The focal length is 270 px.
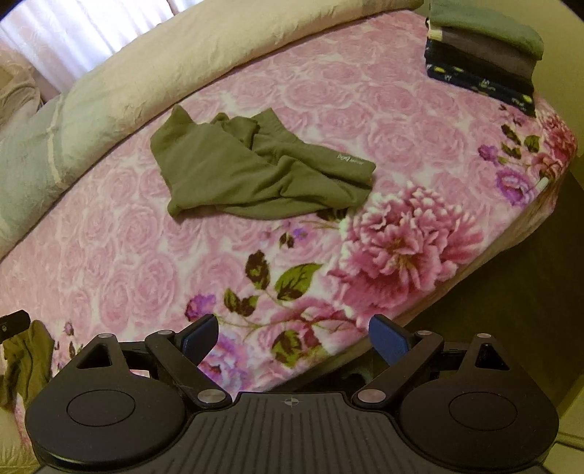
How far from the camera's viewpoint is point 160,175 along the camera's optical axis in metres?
0.55

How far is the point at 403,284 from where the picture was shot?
37.0 centimetres

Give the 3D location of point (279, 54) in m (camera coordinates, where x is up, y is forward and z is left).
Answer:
(0.567, 0.635, 0.037)

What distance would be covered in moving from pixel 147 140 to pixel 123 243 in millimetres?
293

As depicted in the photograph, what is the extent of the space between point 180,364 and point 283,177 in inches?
15.42

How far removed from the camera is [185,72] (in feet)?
1.91

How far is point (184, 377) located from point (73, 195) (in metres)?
0.86

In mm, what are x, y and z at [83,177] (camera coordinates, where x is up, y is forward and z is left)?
(224, 624, 637)

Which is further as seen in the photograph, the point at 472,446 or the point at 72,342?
the point at 72,342

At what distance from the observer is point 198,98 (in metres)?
0.62

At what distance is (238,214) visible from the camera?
0.46 m

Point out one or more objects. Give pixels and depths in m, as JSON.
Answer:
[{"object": "olive green shirt", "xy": [256, 164], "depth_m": 0.459}]

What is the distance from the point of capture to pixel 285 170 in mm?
428

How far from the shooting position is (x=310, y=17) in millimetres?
582

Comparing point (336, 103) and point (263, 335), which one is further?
point (336, 103)

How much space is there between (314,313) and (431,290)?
17.8cm

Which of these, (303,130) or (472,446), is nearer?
(472,446)

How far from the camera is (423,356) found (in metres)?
0.07
